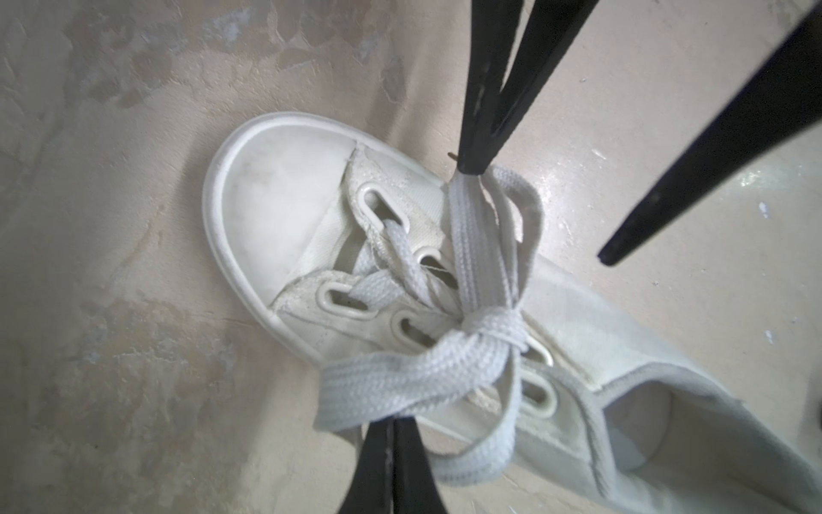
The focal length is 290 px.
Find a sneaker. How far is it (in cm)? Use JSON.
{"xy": [375, 263], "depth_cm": 11.0}
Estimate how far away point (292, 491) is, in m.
0.151
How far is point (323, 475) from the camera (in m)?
0.153
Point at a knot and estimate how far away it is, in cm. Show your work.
Pixel: (498, 322)
Endpoints: (470, 313), (526, 333)
Apparent size = √((526 - 470)² + (333 - 313)²) = 59 px
Physical size ≈ 1.6 cm
Distance = focal length · physical size / apparent size = 290 · 1.6 / 59 = 7.9 cm
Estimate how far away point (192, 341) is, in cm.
14.6
